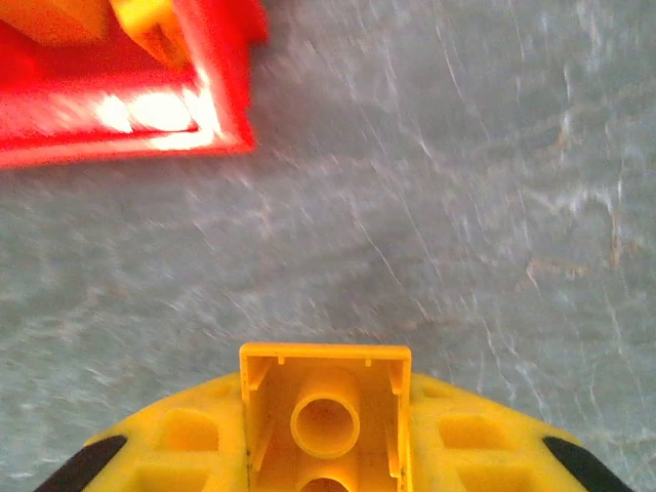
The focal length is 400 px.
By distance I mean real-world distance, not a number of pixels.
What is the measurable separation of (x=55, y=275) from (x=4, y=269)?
2.7 centimetres

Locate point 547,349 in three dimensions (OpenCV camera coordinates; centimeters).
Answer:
(8.2, 4.1, 15.1)

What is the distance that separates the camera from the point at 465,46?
16.0cm

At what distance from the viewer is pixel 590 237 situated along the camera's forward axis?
15.1 centimetres

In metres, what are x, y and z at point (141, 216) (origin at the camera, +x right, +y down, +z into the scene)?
(-0.085, -0.012, 0.178)

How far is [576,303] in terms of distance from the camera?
0.494ft

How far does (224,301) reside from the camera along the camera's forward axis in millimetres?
171

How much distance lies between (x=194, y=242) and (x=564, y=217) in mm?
151

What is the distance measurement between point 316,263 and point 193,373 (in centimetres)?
7.2

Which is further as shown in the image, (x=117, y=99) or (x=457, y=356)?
(x=457, y=356)

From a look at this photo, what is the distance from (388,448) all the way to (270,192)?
0.118 m

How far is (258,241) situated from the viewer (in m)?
0.170

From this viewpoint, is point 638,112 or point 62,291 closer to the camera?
point 638,112

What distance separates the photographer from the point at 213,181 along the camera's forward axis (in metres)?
0.174

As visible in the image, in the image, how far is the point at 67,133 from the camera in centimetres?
14.5

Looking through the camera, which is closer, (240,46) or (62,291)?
(240,46)

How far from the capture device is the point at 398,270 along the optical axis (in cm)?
16.1

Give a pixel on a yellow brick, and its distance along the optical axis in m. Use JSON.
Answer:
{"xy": [325, 410], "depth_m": 0.080}
